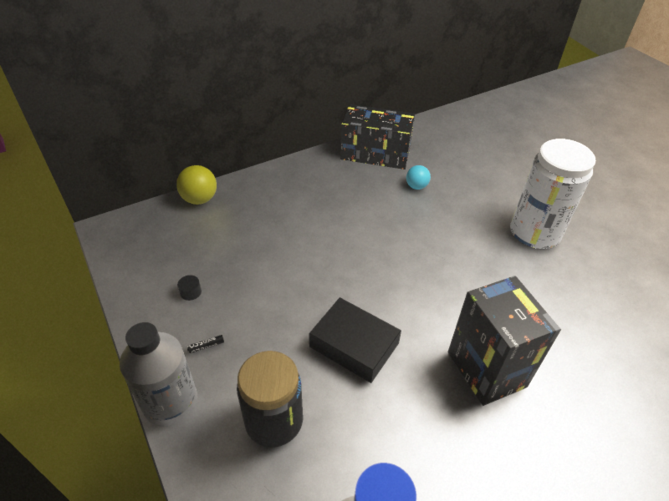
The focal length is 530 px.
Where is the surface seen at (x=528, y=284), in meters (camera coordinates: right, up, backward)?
(0.275, -0.048, -0.744)

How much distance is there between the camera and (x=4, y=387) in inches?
62.17

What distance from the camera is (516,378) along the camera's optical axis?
594 mm

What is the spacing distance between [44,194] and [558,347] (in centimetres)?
214.6

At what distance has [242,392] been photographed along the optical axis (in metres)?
0.512

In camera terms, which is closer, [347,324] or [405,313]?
[347,324]

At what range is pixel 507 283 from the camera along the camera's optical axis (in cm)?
58.3

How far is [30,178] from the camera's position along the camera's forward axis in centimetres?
224.7

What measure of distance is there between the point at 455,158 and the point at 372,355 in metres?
0.464

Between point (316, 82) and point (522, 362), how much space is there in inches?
29.61

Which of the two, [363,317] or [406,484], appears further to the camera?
[363,317]

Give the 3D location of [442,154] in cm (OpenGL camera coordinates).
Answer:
(19.5, 17.3, -94.9)

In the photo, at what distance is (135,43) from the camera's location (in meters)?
0.865

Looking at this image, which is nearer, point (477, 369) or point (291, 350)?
point (477, 369)

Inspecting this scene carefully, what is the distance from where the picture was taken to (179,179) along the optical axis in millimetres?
809

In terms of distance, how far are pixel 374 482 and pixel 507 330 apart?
0.323m

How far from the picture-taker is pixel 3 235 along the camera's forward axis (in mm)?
2010
